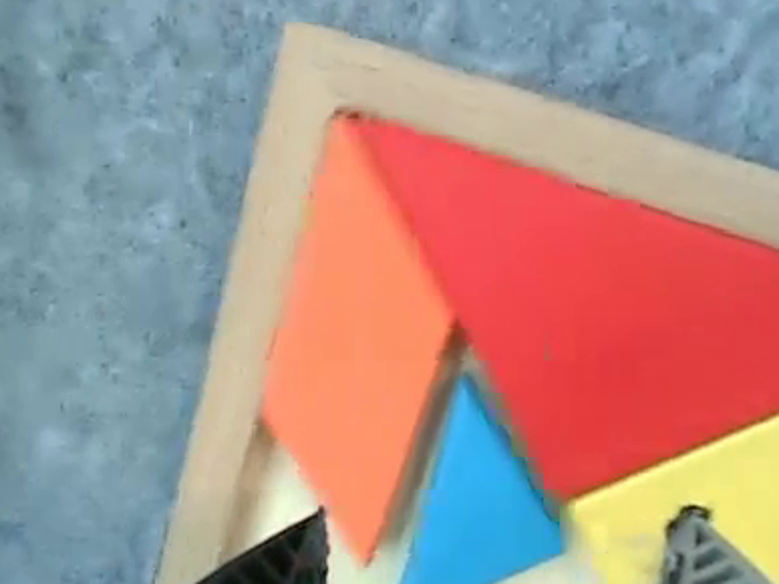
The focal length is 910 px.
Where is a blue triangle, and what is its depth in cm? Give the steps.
Pixel: (488, 524)
Edge pixels: (425, 497), (561, 536)
Size in the image = √((561 − 425)² + (536 − 497)²) = 141 px
Actual size ≈ 2.3 cm
Depth = focal length × actual size ÷ size in the image = 910 × 2.3 ÷ 141 = 14.8 cm
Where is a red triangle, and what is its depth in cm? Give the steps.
Pixel: (635, 333)
Edge pixels: (578, 492), (668, 216)
Size in the image = √((668 − 578)² + (492 − 216)²) = 290 px
Actual size ≈ 4.5 cm
Depth = focal length × actual size ÷ size in the image = 910 × 4.5 ÷ 290 = 14.1 cm
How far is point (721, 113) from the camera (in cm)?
13.1
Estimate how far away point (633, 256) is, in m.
0.131
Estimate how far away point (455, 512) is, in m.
0.149
